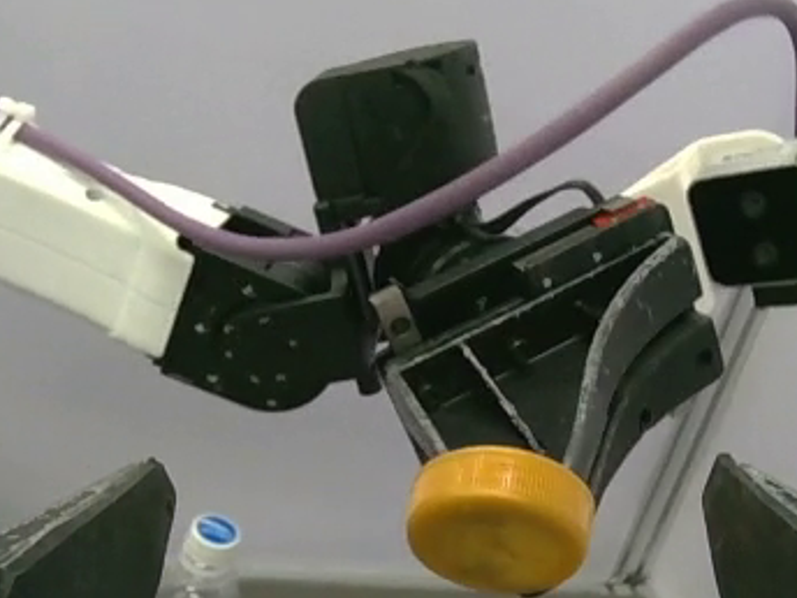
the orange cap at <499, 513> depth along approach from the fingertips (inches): 0.5
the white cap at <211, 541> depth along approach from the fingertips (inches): 7.2
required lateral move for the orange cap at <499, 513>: right
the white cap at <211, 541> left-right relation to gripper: left
